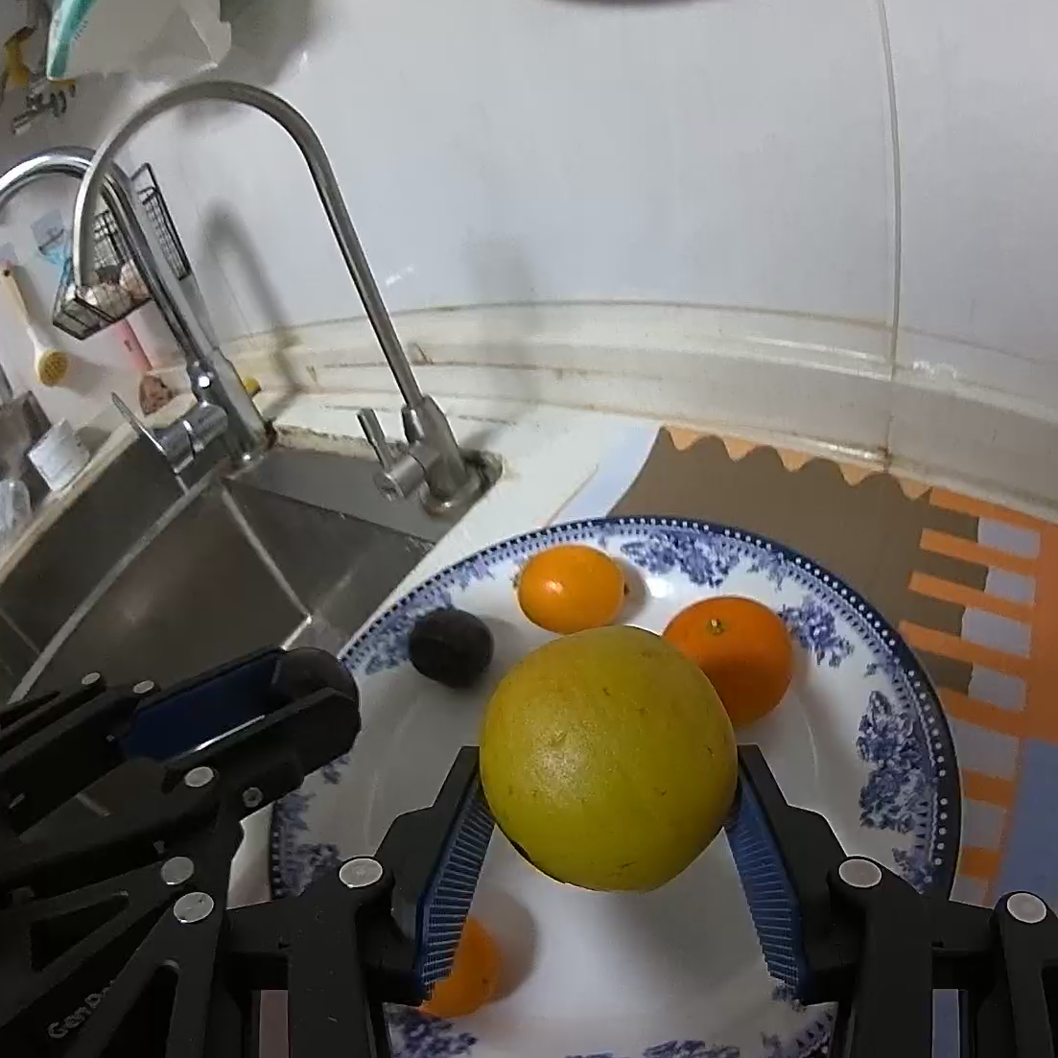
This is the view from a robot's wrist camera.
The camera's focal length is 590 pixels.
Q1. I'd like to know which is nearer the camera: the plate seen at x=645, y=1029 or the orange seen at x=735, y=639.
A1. plate

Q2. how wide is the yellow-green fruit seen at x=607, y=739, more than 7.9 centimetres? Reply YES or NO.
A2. NO

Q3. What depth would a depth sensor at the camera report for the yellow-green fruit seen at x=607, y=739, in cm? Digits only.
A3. 8.6

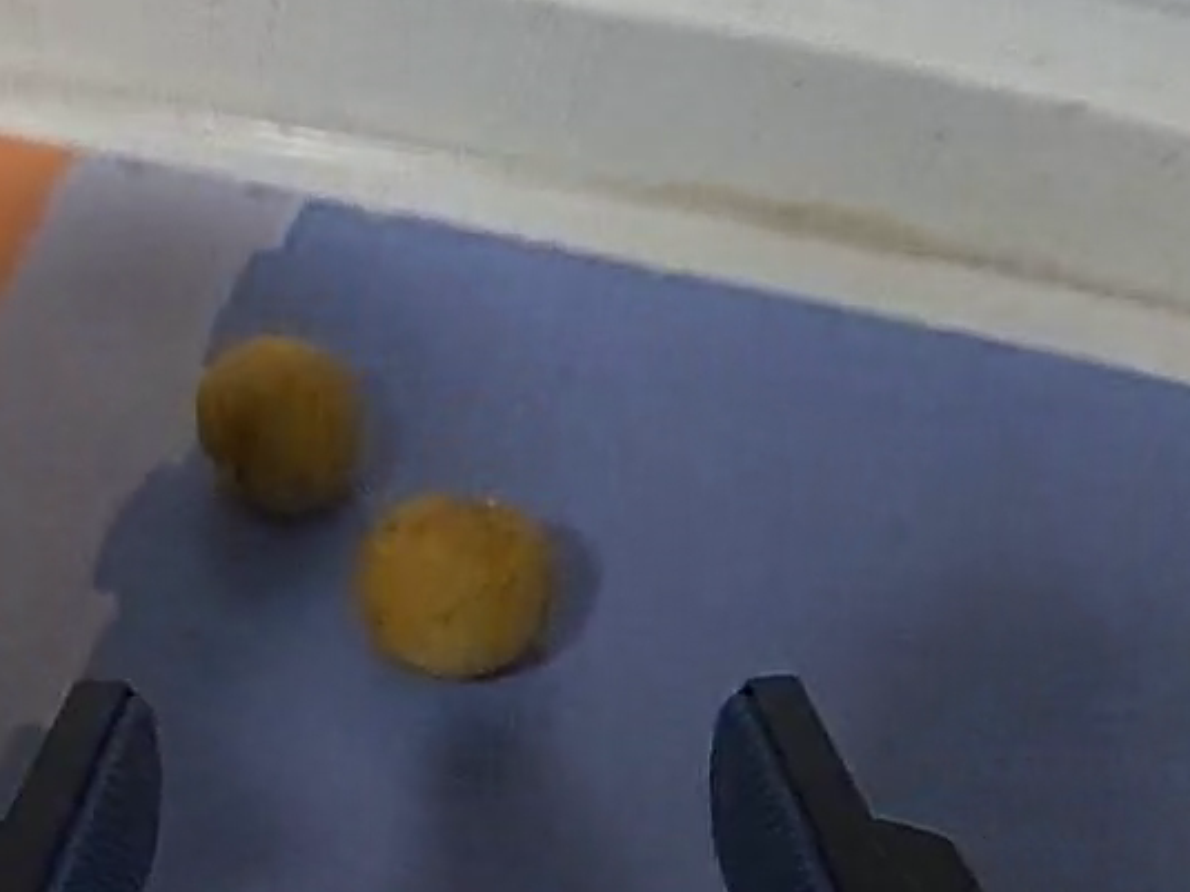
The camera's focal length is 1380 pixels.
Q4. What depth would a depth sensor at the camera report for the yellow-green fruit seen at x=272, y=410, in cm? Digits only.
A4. 20.6

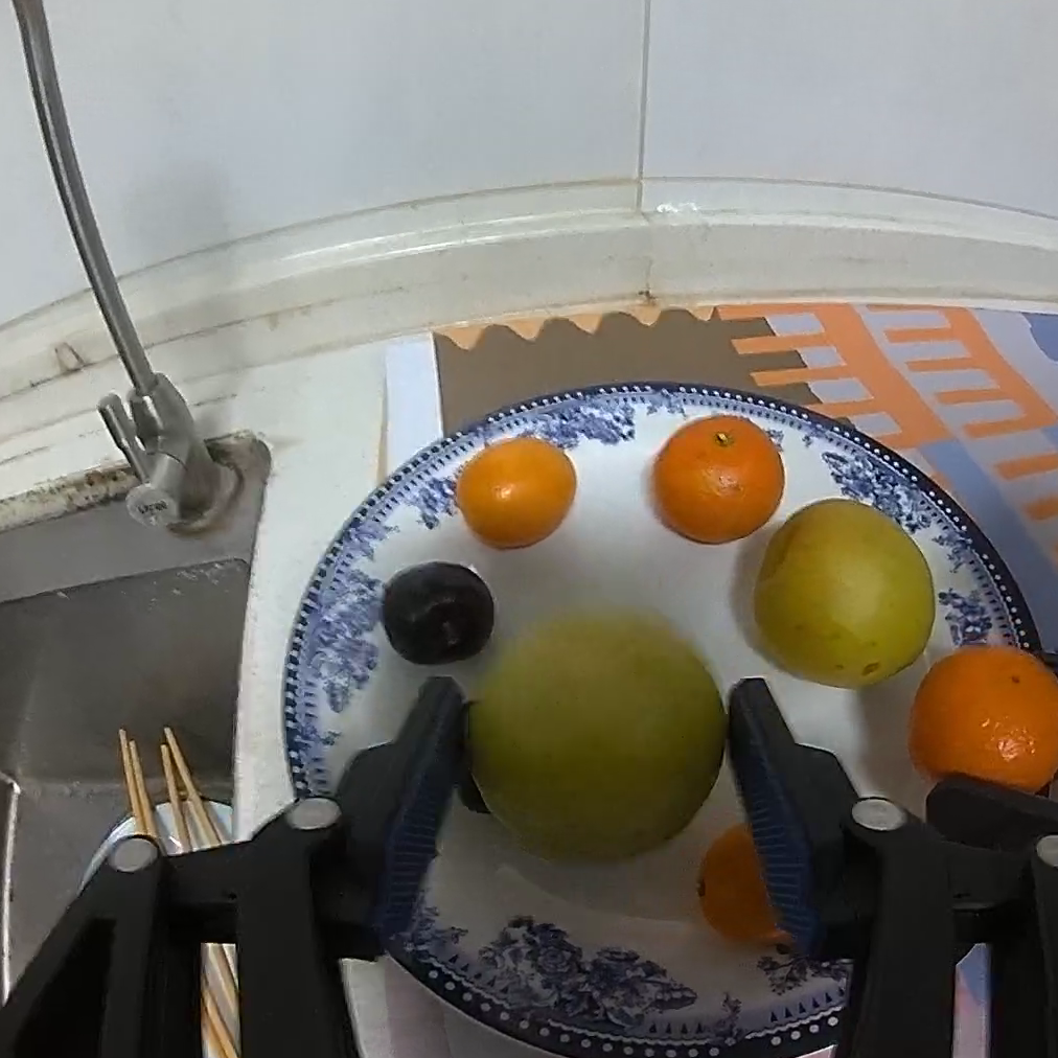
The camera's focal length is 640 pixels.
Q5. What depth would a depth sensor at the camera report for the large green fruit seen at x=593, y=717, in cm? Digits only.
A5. 9.1

